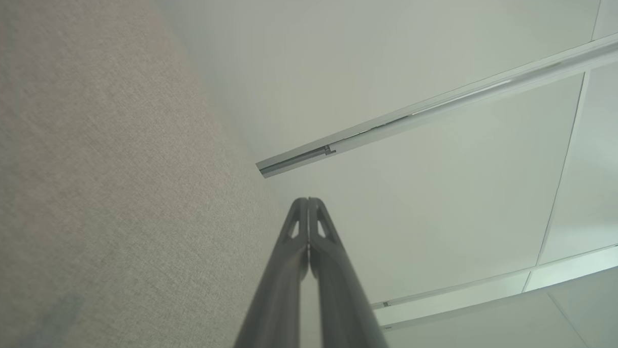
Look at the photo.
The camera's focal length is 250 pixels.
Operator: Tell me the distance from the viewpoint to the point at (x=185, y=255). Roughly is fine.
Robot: Looks like 21 centimetres.
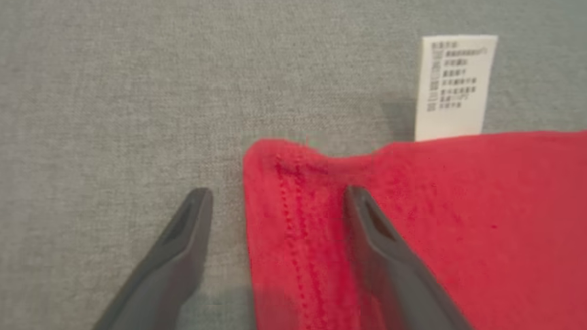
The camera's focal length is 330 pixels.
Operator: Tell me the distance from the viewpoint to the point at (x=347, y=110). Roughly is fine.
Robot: Looks like 13 centimetres.
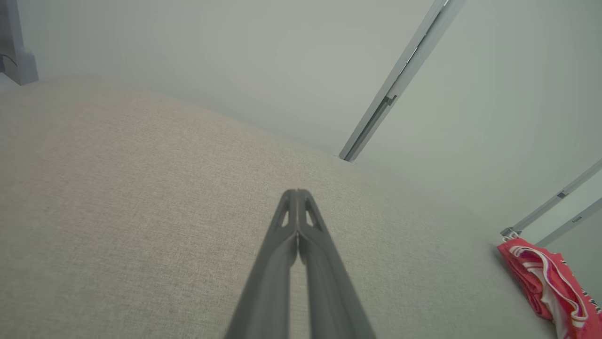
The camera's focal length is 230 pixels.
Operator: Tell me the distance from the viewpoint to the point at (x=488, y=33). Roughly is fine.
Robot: Looks like 64 centimetres.
